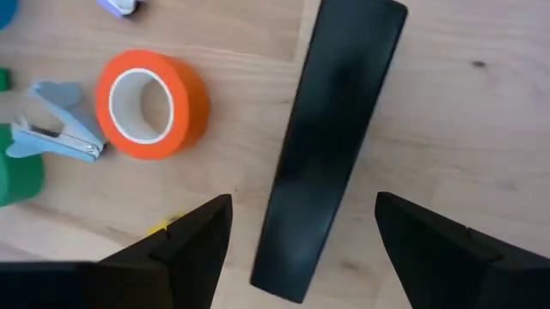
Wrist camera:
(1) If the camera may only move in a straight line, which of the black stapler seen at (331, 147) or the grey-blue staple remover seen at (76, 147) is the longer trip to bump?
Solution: The grey-blue staple remover
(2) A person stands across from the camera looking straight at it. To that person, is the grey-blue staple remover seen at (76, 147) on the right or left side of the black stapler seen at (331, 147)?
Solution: Right
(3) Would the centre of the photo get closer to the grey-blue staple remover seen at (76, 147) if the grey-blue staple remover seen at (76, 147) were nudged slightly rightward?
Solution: Yes
